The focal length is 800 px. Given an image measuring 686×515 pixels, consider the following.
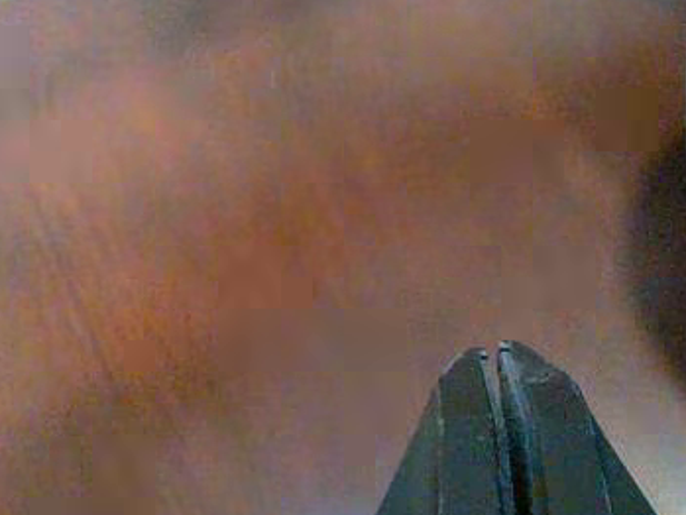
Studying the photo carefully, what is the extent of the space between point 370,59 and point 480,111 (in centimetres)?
4.6

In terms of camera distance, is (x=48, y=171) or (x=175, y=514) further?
(x=48, y=171)

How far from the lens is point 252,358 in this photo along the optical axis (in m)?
0.23

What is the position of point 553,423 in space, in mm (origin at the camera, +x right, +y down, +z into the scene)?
(21, 17, 80)

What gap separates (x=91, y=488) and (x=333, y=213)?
4.13 inches

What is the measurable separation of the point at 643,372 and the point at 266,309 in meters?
0.11

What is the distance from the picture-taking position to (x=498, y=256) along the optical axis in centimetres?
23.2

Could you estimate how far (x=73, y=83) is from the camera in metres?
0.31

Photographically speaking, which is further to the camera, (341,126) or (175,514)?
(341,126)

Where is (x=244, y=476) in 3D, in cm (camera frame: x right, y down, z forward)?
(-2.6, 5.8, 21.5)

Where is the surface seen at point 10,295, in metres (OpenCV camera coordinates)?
(-0.105, 0.012, 0.263)

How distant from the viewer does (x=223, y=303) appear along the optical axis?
245mm

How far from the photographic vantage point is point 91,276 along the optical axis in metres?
0.26

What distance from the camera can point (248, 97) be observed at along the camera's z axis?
0.28 meters

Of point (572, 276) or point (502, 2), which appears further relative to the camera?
point (502, 2)

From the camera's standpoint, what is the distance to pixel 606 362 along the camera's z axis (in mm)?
209

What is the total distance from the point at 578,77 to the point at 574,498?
212mm

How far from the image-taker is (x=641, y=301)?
21.5 centimetres

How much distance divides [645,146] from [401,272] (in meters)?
0.08

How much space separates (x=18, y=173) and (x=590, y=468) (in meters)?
0.26

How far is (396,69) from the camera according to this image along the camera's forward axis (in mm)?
276
